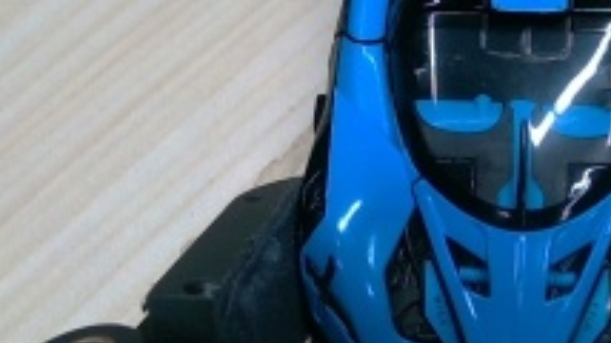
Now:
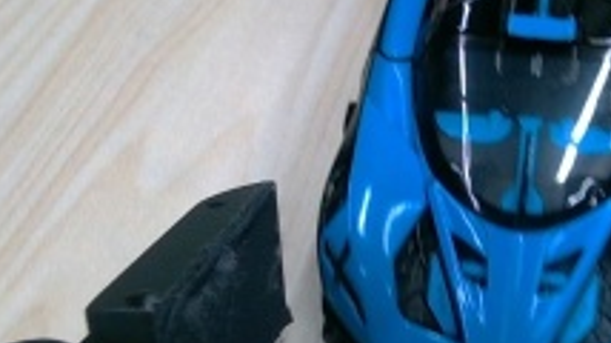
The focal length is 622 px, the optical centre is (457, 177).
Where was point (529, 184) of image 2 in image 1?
moved
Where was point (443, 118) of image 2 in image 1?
moved
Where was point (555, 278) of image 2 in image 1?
moved
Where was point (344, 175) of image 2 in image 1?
on the gripper
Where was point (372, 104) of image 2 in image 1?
moved
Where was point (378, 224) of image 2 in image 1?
moved
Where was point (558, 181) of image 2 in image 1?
moved
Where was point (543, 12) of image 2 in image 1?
moved
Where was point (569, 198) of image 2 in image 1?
moved
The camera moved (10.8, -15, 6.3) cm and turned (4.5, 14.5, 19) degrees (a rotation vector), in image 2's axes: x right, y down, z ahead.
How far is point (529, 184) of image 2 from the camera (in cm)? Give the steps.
In image 1: it moved, so can't triangulate
Estimated depth ~ 9.1 cm
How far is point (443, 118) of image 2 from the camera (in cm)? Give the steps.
In image 1: it moved, so can't triangulate
Estimated depth ~ 9.5 cm
